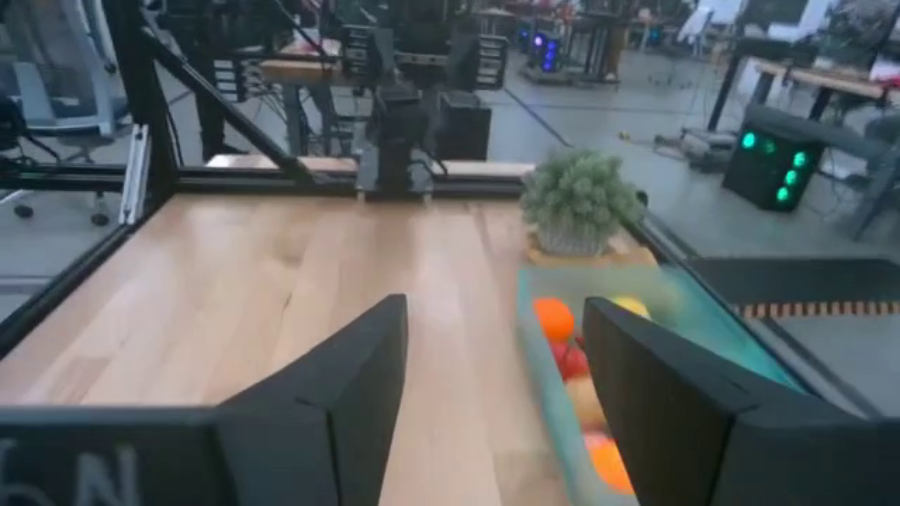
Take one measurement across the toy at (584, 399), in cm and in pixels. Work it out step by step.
Physical size ≈ 4.3 cm
Edge pixels: (576, 378), (595, 429)
Size in pixels = √((595 − 576)² + (429 − 378)²) = 54 px
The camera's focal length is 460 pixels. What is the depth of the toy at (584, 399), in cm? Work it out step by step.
Distance = focal length × physical size ÷ size in pixels = 460 × 4.3 ÷ 54 = 36.6 cm
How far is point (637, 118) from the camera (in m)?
4.891
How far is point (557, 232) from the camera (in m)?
0.571
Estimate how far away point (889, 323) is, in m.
2.160
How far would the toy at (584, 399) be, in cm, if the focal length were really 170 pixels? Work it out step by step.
Distance = focal length × physical size ÷ size in pixels = 170 × 4.3 ÷ 54 = 13.5 cm
